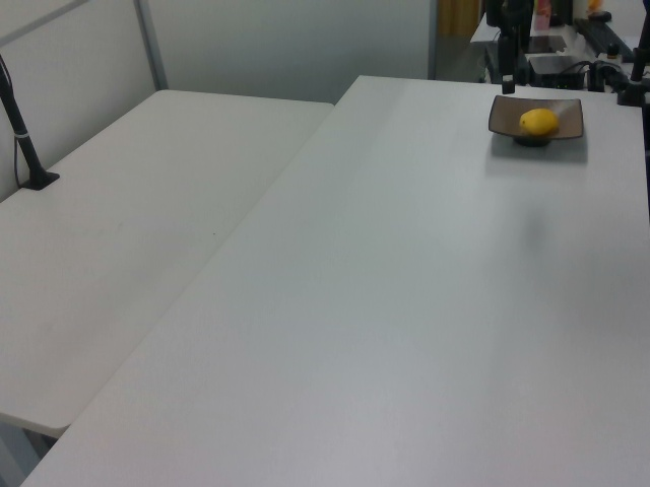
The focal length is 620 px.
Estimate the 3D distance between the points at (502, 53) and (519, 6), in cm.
8.1
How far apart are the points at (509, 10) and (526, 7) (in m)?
0.03
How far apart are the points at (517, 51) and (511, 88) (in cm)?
6.4
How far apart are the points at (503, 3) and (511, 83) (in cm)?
13.5
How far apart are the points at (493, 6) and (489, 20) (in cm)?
2.8
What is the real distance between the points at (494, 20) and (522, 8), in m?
0.05
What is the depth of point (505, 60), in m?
1.09
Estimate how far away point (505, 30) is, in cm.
106.8
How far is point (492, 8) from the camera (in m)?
1.06
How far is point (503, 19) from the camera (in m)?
1.06
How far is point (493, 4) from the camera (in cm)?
105.9
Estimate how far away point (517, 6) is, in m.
1.05
